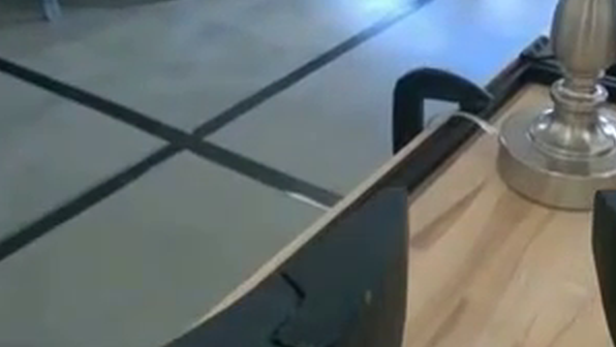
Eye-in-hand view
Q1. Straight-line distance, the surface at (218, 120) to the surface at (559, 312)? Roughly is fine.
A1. 2.1 m

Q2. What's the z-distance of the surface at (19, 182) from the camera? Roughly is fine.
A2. 2.2 m

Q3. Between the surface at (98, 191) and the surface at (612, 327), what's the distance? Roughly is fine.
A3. 2.2 m

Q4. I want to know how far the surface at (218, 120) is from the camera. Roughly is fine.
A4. 2.4 m

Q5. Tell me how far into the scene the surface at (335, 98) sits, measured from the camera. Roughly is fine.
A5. 2.5 m

